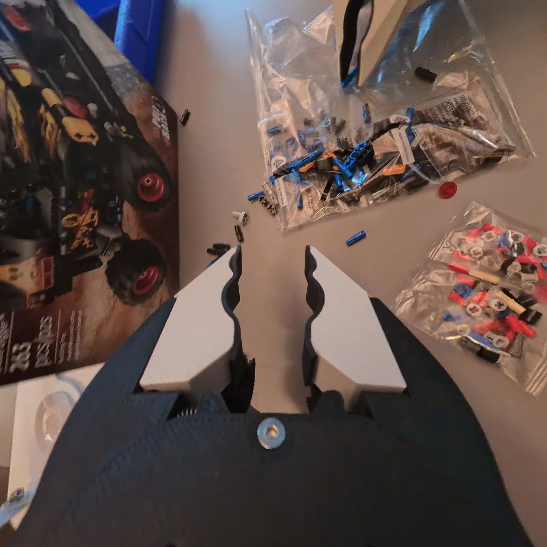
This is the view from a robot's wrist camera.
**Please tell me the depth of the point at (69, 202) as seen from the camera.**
Around 0.146 m.

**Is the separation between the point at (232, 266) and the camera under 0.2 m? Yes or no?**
Yes.

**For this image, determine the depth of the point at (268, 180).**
0.217 m.

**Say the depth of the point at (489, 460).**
Close to 0.048 m.

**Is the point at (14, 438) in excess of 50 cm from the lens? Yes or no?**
No.

